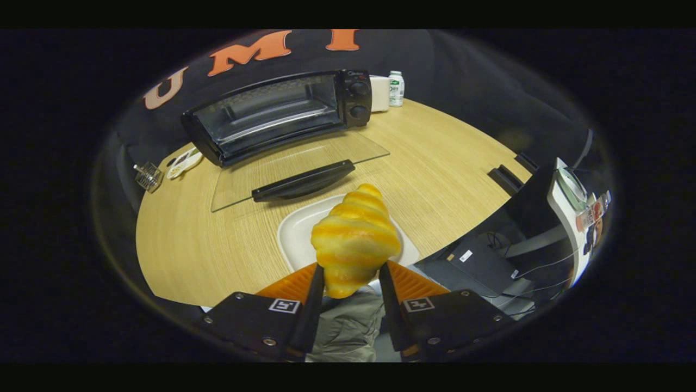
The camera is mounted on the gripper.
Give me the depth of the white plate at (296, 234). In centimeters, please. 23.9 centimeters.
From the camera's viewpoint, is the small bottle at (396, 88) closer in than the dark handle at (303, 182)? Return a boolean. False
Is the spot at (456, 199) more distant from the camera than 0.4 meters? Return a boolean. False
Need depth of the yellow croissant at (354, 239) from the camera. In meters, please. 0.121 meters.
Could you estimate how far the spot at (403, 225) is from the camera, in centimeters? 24.3 centimeters.
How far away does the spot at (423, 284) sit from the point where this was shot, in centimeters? 9.9 centimeters.
